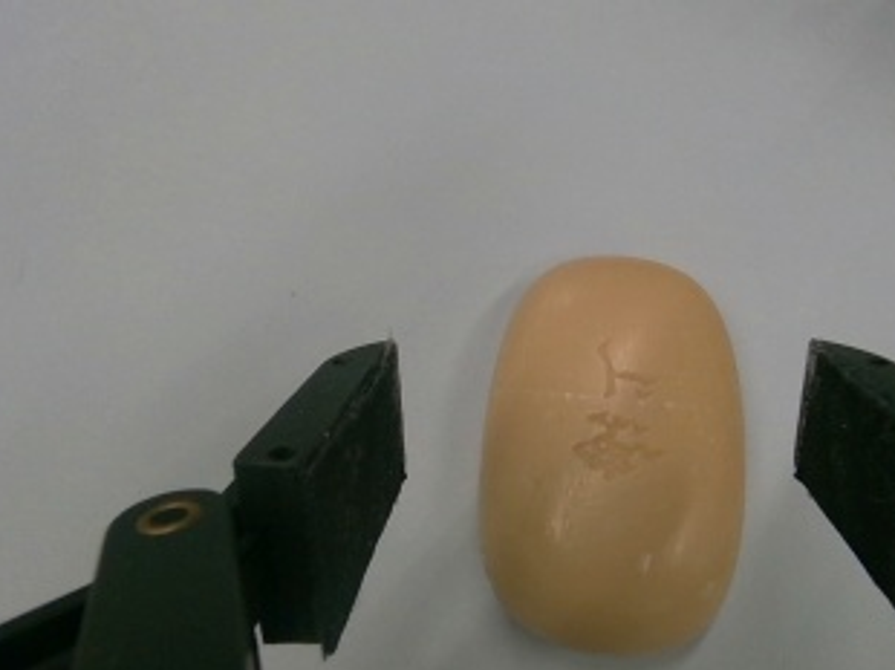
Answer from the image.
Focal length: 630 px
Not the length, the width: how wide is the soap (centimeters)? 5.6 cm.
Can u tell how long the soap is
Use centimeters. 8.8 cm.
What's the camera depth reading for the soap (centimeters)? 13.0 cm.
